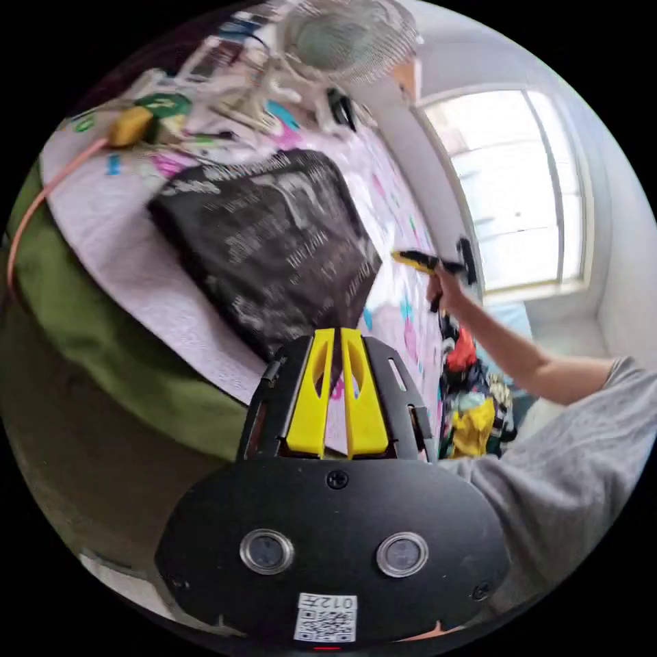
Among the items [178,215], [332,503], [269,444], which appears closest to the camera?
[332,503]

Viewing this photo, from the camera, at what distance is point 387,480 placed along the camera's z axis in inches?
1.77

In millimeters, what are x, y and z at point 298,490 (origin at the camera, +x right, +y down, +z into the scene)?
(-9, 44, 43)

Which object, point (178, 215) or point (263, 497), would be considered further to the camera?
point (178, 215)

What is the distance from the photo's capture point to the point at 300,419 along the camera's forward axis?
7.1cm

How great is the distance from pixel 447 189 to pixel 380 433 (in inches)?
89.18

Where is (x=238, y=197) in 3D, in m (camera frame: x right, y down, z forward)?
(-0.095, -0.141, 0.157)

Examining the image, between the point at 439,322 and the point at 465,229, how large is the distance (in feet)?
4.635

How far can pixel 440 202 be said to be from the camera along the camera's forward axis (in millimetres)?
1494

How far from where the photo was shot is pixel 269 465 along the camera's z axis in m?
0.049

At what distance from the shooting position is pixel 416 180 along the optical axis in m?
1.406

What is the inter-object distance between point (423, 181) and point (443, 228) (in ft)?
1.806

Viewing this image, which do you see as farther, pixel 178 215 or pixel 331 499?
pixel 178 215

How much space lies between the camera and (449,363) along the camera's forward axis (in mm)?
1102

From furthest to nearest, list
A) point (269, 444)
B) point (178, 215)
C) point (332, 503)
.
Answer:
point (178, 215) > point (269, 444) > point (332, 503)

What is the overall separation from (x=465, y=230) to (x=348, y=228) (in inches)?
83.78

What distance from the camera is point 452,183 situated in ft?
4.273

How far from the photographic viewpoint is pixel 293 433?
6.5cm

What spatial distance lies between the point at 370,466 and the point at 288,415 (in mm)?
37

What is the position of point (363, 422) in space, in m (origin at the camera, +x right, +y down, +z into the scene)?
(0.013, 0.034, 0.069)

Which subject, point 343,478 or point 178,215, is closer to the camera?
point 343,478

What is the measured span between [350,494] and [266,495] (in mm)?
24

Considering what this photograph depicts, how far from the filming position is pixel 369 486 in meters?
0.044
